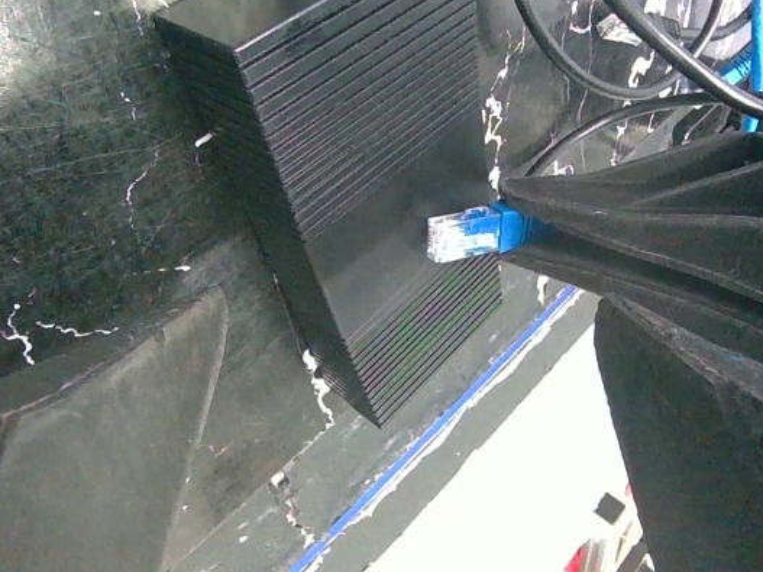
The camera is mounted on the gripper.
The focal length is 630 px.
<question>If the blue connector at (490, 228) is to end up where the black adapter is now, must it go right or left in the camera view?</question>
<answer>left</answer>
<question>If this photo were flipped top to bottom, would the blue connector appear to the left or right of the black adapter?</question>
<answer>right</answer>
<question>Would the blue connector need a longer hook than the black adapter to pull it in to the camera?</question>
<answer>yes</answer>
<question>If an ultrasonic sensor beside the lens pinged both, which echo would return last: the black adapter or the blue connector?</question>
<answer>the blue connector</answer>
